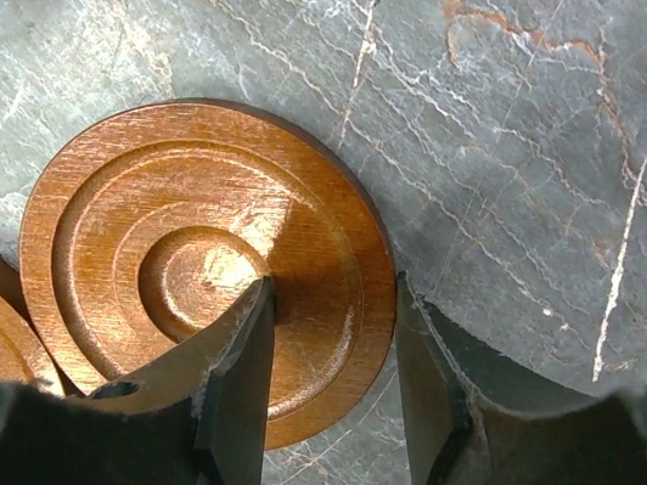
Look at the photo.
Guess how far pixel (x=519, y=392) is from the lens. Give it in m.
Answer:
Roughly 0.071 m.
the depth at pixel (x=538, y=251), in m?
Answer:
Roughly 0.143 m.
What's the 3D distance pixel (x=505, y=147) to pixel (x=538, y=251), in m?
Answer:
Roughly 0.031 m.
